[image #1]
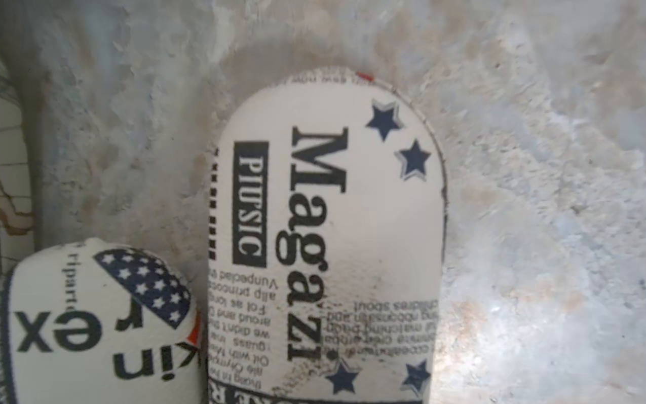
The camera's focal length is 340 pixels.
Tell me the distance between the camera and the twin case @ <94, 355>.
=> ~3.0 inches
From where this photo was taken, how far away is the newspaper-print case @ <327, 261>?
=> ~3.0 inches
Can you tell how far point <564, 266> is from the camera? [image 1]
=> ~4.2 inches
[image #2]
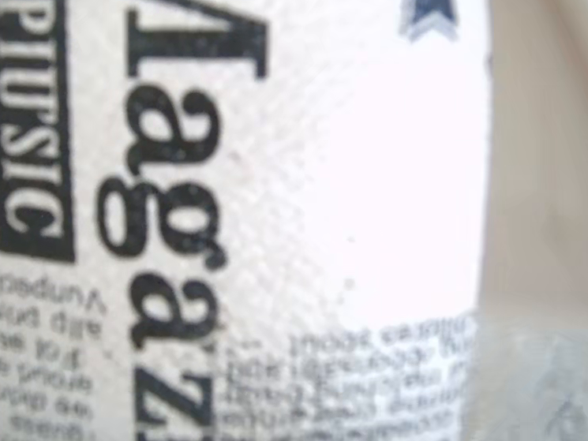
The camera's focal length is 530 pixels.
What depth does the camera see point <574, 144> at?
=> ~7.9 inches
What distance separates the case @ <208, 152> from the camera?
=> ~2.2 inches
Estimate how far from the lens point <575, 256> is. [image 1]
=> ~4.2 inches
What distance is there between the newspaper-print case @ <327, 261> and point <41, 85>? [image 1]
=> ~3.9 inches
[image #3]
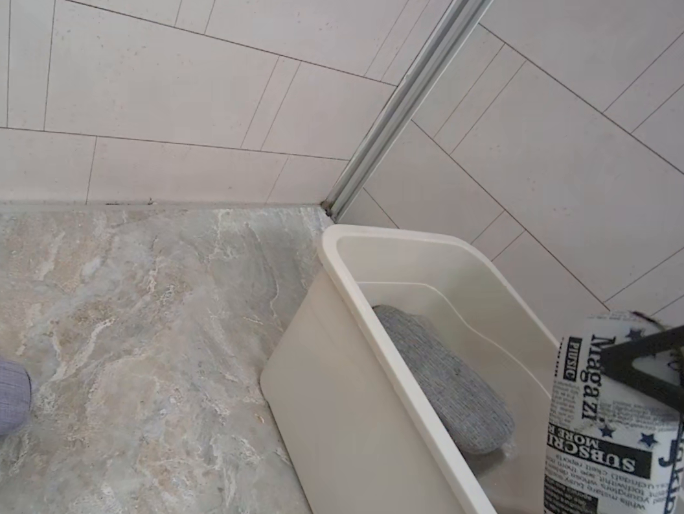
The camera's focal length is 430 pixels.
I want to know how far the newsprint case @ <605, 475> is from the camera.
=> ~12.7 inches
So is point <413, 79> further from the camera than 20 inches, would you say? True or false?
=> true
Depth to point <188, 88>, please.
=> ~19.8 inches
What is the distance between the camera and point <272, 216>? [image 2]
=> ~2.3 inches
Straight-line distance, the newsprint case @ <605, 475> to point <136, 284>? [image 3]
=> ~16.4 inches
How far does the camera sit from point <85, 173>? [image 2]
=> ~2.2 inches
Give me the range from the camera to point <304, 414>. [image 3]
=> ~15.0 inches
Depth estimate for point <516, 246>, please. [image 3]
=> ~26.6 inches
